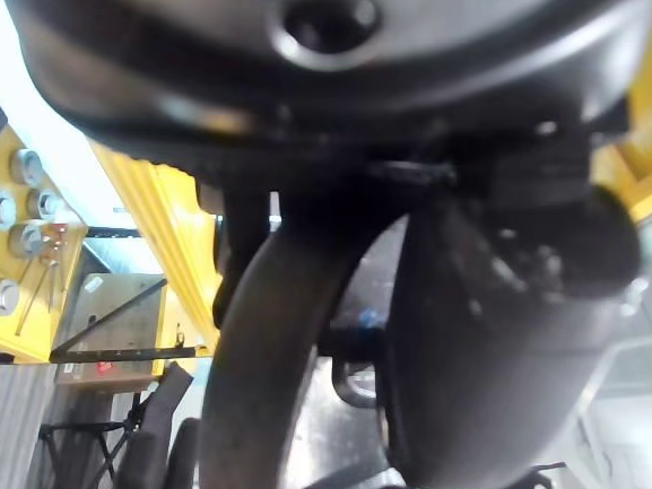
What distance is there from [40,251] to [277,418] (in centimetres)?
126.4

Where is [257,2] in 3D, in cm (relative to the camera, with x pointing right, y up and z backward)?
(-0.8, 2.7, -4.0)

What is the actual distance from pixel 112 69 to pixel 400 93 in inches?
1.45

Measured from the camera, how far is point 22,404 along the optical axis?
125.2 cm

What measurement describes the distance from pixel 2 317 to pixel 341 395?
118.6cm

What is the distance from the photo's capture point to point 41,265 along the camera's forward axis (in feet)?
3.397

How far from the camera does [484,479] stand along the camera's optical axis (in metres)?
0.062

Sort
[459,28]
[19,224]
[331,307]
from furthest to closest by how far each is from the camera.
[19,224]
[331,307]
[459,28]

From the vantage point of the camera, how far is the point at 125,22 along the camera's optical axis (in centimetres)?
4.1

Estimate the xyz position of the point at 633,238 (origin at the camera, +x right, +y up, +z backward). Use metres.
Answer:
(0.043, 0.001, -0.047)

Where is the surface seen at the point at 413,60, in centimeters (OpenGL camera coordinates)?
(1.1, 2.3, -4.3)

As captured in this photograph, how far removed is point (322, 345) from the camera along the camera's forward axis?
0.073 m

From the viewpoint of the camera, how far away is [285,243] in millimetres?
76

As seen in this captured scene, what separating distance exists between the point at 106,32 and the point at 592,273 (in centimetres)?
6.9

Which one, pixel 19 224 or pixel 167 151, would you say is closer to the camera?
pixel 167 151

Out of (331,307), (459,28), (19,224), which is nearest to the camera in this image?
(459,28)

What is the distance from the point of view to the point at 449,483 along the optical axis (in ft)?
0.211

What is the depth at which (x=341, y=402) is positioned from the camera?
0.308 ft

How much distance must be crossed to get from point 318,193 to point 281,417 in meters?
0.048

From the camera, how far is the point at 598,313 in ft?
0.149

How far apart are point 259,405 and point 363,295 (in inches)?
1.30

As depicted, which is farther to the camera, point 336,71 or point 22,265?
point 22,265

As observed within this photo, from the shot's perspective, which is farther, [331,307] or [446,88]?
[331,307]
